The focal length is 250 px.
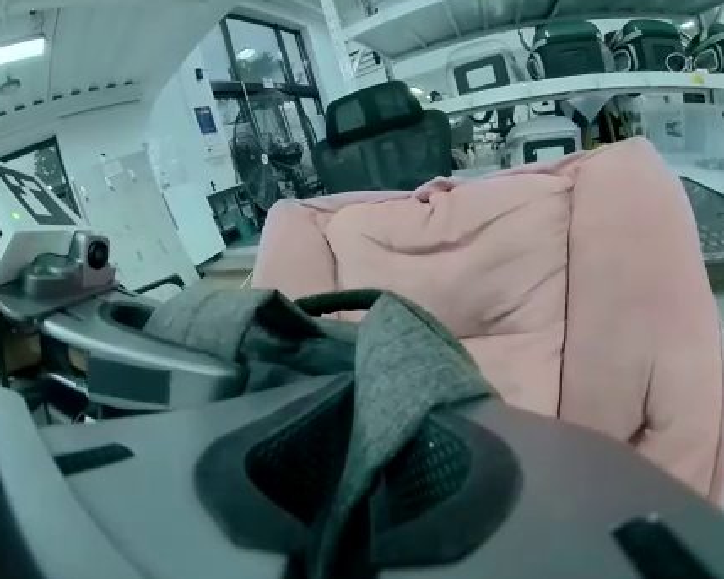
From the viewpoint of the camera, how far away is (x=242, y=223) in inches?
138.96

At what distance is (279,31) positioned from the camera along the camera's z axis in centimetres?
412.6

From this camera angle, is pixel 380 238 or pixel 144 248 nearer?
pixel 380 238

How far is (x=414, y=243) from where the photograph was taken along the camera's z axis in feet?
1.161

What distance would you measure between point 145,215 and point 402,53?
10.223 ft

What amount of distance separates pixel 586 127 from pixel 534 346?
2.301 meters

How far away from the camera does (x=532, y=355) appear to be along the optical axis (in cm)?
31.6

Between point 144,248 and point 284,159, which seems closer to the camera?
point 284,159

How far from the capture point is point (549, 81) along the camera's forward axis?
1.902 ft

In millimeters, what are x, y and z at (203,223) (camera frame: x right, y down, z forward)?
(-2123, -823, 3010)

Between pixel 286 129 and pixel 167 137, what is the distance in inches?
110.17

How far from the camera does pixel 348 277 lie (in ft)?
1.397

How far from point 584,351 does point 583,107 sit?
7.029 feet

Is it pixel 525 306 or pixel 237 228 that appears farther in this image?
pixel 237 228

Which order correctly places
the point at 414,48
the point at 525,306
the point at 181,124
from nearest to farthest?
the point at 525,306, the point at 414,48, the point at 181,124

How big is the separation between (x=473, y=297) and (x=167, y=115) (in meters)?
4.505

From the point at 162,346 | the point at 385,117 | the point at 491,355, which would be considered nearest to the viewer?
the point at 162,346

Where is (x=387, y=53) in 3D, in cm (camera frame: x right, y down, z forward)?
(14.1, -130.5, 105.9)

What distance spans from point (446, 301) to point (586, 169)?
0.866 feet

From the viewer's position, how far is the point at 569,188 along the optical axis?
0.859 ft

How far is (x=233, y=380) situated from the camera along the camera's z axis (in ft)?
0.404

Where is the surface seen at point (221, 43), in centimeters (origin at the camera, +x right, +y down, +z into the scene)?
(-274.4, -457.1, 314.7)

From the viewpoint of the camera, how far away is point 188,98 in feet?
9.237
